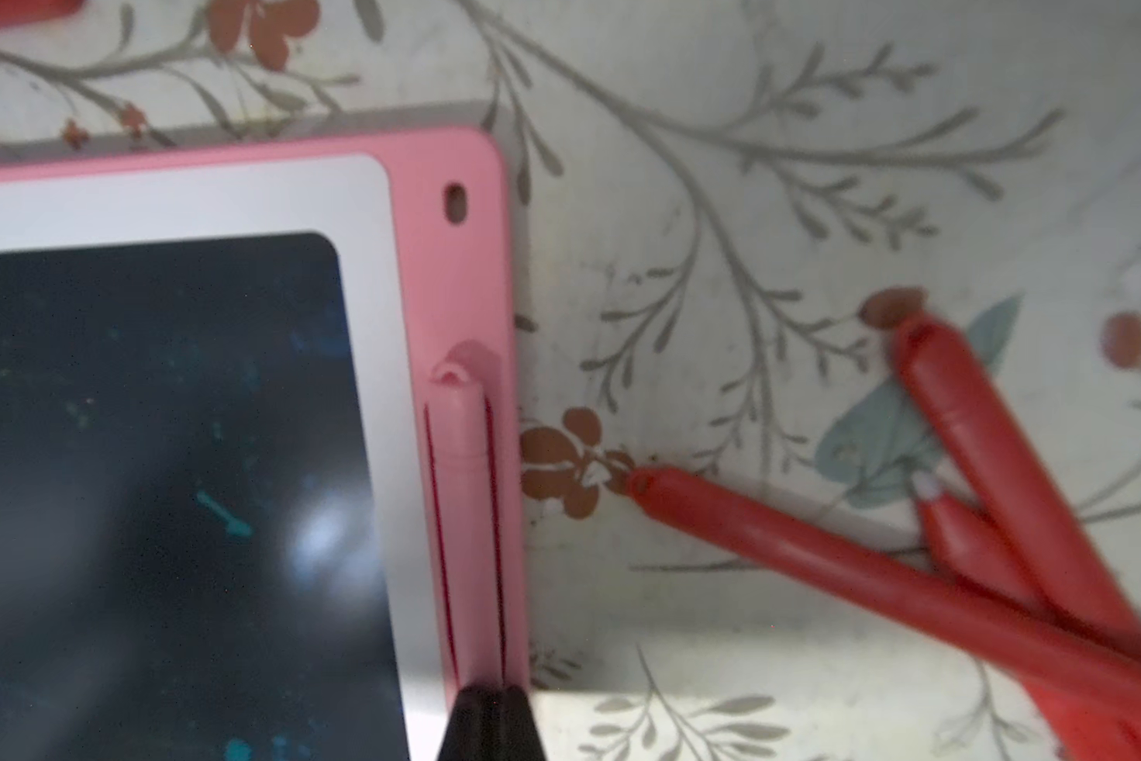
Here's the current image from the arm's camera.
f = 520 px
the stylus at [456, 395] overall length:
5.5 centimetres
